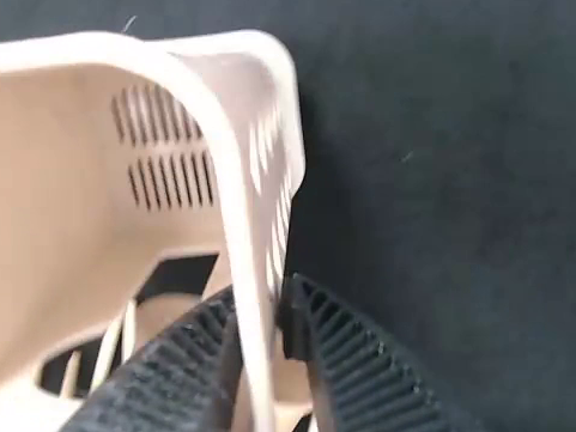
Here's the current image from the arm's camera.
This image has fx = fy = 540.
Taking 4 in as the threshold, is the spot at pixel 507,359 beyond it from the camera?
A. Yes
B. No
A
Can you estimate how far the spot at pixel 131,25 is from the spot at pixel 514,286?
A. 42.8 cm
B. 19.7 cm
B
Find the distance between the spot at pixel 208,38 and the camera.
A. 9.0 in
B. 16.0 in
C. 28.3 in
A
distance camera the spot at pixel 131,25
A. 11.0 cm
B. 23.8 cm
B
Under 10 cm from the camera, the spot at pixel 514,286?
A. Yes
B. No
B
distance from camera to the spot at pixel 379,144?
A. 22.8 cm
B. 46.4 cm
A
